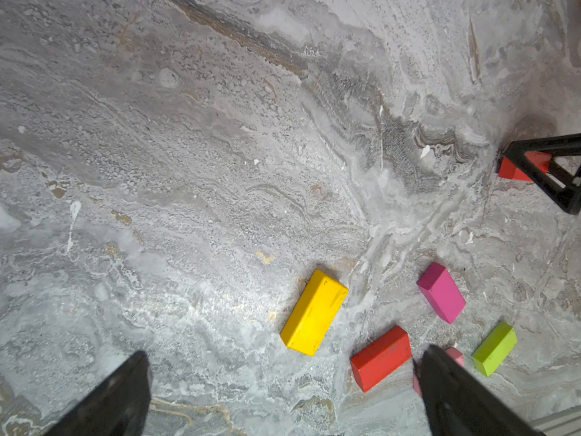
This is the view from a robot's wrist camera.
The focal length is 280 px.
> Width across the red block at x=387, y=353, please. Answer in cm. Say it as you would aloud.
three centimetres
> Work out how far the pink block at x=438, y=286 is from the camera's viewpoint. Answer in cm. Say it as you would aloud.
twenty-seven centimetres
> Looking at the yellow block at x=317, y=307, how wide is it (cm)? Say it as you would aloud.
three centimetres
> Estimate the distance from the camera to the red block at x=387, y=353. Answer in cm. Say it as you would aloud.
twenty-six centimetres
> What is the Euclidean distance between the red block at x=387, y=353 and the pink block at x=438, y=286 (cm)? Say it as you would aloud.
eight centimetres
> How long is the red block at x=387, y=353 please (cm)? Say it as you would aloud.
six centimetres
